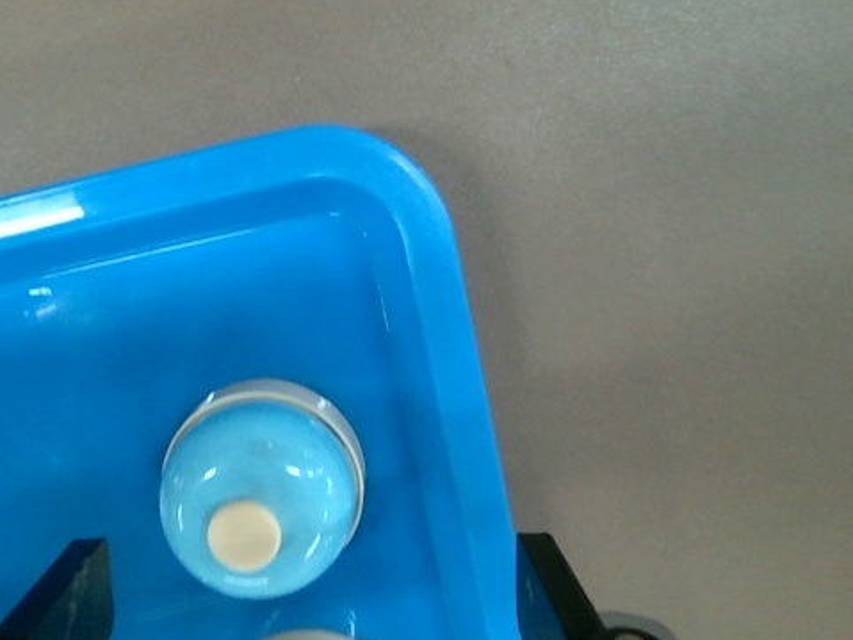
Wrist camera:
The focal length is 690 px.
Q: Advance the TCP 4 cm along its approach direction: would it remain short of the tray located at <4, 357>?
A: yep
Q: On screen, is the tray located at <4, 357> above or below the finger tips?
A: above
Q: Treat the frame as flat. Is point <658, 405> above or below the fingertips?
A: above
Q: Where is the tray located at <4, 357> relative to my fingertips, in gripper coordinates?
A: left 10.3 cm / up 3.3 cm / forward 6.4 cm
